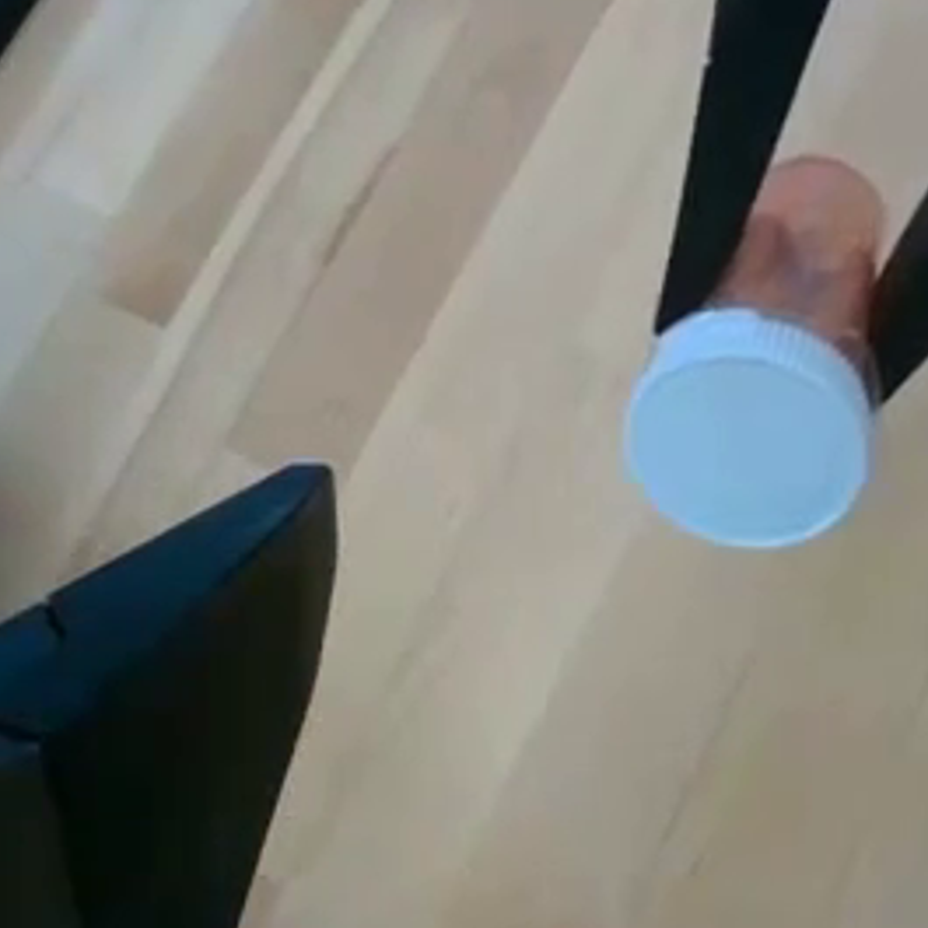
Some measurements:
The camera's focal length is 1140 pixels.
Not the length, the width: how wide is the white cap at (751,404)? Round it. Say it as you would aloud.
Answer:
three centimetres
How much distance separates the camera from the white cap at (751,404)? Round it. Say it as you would aloud.
Answer:
twelve centimetres
